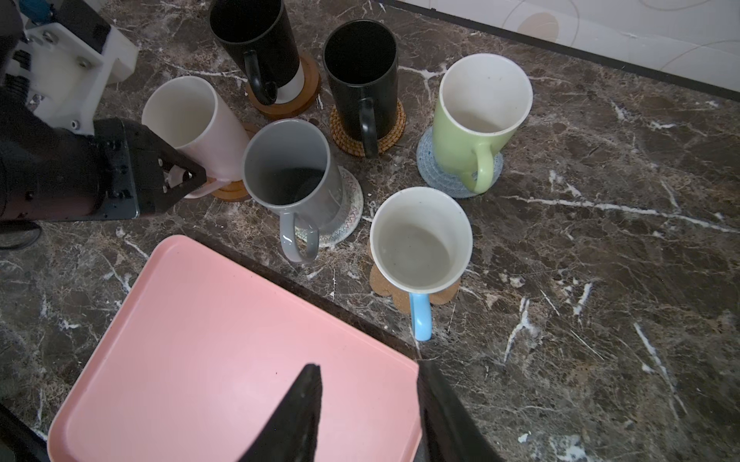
distance from camera to the bare tray seen at (192, 340)? A rough figure will do. 31 centimeters
Quick one: the white mug seen at (188, 119) nearer the lens than the wooden coaster seen at (231, 191)? yes
Please report the distance between the lens and pixel (630, 221). A rough figure will do. 30 centimeters
how far away is pixel (470, 89) from the camera in this shot
A rough figure will do. 27 centimeters
What distance separates the bare tray seen at (192, 340) from the wooden coaster seen at (231, 191)? A rough figure will do. 18 centimeters
In this image, is pixel (479, 235) over 20 centimeters away from the camera? yes
From this vantage point, how far off is pixel (626, 136)? A rough figure will do. 33 centimeters
